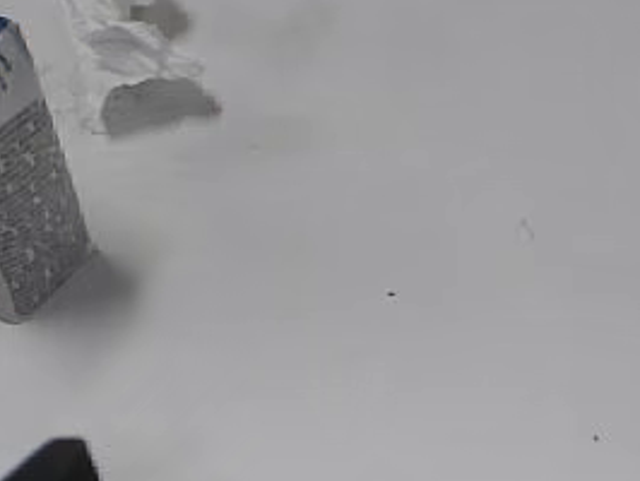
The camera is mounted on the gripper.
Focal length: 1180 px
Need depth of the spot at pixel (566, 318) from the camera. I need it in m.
Roughly 0.395 m.

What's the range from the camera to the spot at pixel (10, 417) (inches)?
Roughly 15.9 in from the viewpoint.

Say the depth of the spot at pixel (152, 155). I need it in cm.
Somewhere near 47.4 cm.

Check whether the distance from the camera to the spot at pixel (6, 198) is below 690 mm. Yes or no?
yes

